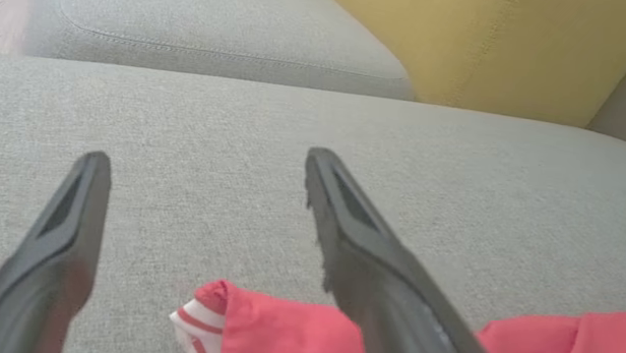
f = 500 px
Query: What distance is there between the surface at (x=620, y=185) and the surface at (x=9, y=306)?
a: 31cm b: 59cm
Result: b
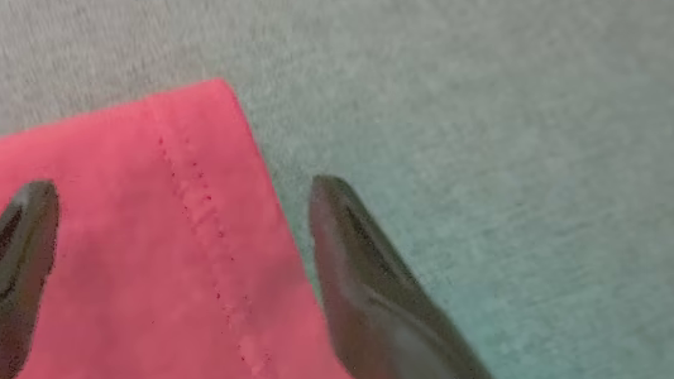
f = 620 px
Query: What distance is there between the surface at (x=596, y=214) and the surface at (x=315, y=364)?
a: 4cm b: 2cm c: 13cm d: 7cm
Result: d
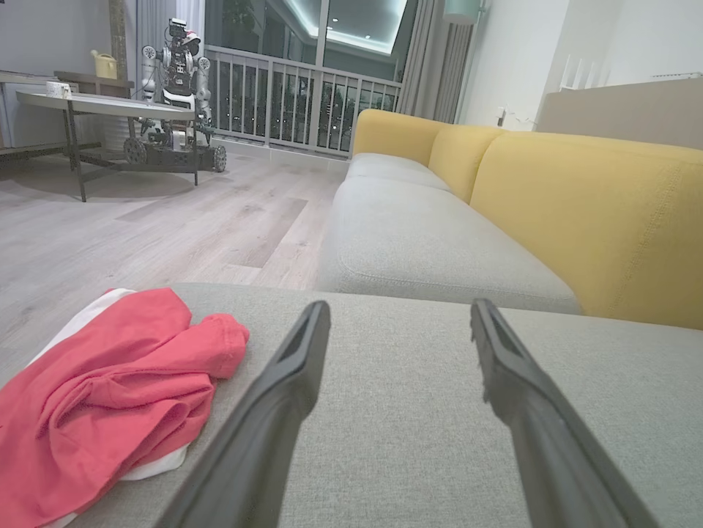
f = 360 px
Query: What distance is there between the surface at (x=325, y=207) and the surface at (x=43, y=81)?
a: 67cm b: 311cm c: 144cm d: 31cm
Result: c
